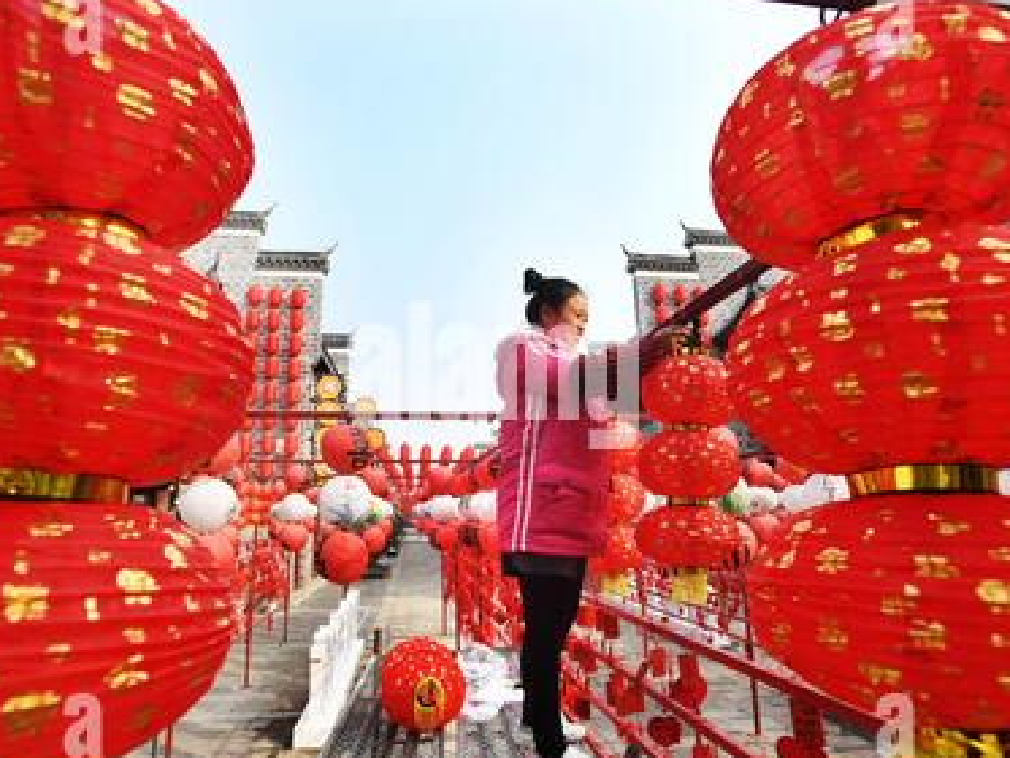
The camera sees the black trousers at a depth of 2.21 metres.
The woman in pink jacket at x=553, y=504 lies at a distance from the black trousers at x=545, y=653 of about 0.48 metres.
